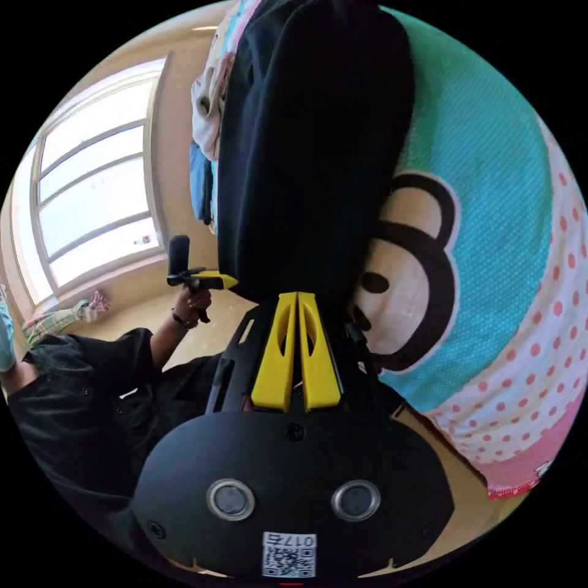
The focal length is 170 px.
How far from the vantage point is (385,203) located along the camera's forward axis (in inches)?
3.80

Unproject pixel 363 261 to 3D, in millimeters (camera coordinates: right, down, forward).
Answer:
(54, -32, 128)

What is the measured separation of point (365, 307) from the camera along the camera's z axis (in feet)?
0.442

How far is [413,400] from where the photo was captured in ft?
0.377

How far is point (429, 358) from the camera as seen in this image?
9.7 centimetres

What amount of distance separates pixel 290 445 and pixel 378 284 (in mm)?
116

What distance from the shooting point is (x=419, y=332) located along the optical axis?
10.1 cm

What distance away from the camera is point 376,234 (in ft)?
0.362

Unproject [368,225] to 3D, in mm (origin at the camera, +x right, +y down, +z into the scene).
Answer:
(52, -54, 110)

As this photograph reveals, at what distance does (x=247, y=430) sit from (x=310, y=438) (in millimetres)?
20

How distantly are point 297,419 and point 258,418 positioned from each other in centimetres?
1.3

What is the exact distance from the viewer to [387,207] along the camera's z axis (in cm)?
9.7

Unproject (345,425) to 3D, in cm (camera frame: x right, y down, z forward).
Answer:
(1.6, 4.0, 4.6)

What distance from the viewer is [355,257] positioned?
0.128m

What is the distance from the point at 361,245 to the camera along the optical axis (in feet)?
0.396
